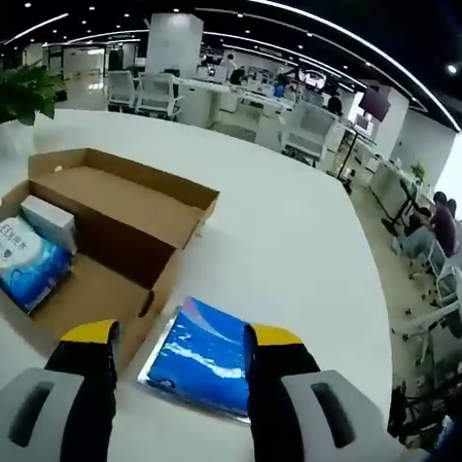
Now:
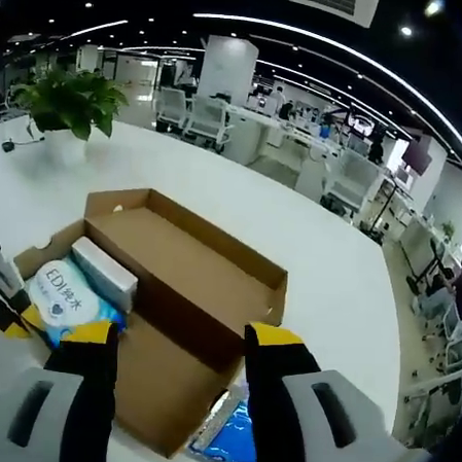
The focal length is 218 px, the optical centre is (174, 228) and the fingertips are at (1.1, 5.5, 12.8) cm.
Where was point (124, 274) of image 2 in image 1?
[63, 215]
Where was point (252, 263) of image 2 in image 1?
[184, 192]
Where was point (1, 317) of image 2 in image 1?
out of view
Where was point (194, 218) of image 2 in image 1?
[127, 163]
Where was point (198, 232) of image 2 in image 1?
[132, 175]
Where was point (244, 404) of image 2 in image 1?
[183, 318]
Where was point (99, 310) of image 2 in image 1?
[41, 247]
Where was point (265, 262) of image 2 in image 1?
[196, 187]
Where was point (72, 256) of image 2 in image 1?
[22, 214]
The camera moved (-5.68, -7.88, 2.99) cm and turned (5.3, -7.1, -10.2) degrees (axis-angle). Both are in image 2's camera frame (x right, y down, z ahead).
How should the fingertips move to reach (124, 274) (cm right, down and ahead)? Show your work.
Match in image 1: (63, 215)
Lens distortion: too large to triangulate
Depth ~ 27.8 cm
Right of the camera ~ -6.6 cm
Down from the camera ~ 6.0 cm
From the fingertips = (right, down, depth) - fingertips = (-6.6, 6.0, 27.8) - (1.1, 5.5, 12.8) = (-7.7, 0.5, 15.0) cm
Between the fingers? no
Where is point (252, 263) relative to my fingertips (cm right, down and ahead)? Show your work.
Match in image 1: (184, 192)
Lens distortion: too large to triangulate
Depth ~ 34.0 cm
Right of the camera ~ 12.9 cm
Down from the camera ~ 5.8 cm
From the fingertips = (right, down, depth) - fingertips = (12.9, 5.8, 34.0) - (1.1, 5.5, 12.8) = (11.8, 0.3, 21.2) cm
Between the fingers? no
